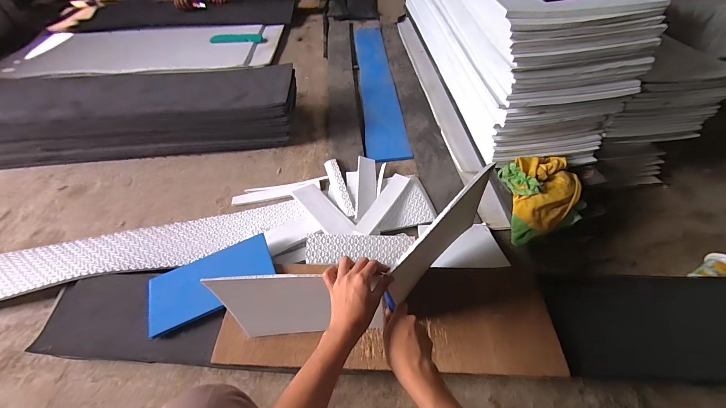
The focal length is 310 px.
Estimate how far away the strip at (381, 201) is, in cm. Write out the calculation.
Opposite edges: (400, 174), (364, 234)
Actual span ≈ 20.8 cm
Span in pixels = √((400 − 364)² + (234 − 174)²) = 70 px
Depth = focal length × actual span / span in pixels = 310 × 20.8 / 70 = 92.1 cm
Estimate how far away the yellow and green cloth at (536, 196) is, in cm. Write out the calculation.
Opposite edges: (528, 156), (545, 235)
Actual span ≈ 21.2 cm
Span in pixels = √((545 − 528)² + (235 − 156)²) = 81 px
Depth = focal length × actual span / span in pixels = 310 × 21.2 / 81 = 81.1 cm
